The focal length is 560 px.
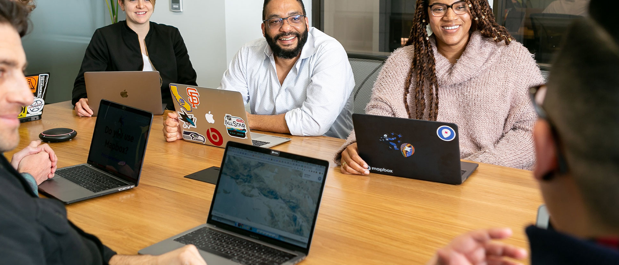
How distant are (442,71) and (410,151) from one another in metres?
0.71

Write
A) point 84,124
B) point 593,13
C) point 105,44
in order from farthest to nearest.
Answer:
point 105,44 → point 84,124 → point 593,13

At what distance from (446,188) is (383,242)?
1.38 ft

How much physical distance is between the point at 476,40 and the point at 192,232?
1423 millimetres

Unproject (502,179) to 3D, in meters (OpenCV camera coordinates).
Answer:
(0.58, 0.14, 1.70)

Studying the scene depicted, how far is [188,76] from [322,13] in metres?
1.24

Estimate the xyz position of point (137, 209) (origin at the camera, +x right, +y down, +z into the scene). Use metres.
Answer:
(-0.47, 0.21, 1.51)

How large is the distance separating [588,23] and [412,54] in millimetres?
1819

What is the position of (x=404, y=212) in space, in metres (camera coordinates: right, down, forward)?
(0.25, 0.21, 1.46)

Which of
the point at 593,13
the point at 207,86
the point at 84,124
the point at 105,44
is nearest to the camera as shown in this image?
the point at 593,13

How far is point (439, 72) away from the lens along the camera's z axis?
226 cm

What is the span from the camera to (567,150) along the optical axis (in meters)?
0.58

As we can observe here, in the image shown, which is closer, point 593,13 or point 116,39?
point 593,13

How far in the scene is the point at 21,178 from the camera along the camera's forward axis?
939 millimetres

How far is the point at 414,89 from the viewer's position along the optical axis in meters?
2.31

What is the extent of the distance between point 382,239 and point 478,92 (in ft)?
3.56

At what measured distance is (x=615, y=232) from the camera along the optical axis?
1.82 ft

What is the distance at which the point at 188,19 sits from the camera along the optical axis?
12.8 ft

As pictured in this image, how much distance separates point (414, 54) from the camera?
7.68ft

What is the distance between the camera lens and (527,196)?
1.55 m

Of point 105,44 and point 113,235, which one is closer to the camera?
point 113,235

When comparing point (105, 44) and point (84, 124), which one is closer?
point (84, 124)

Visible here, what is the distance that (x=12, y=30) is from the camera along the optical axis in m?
0.94
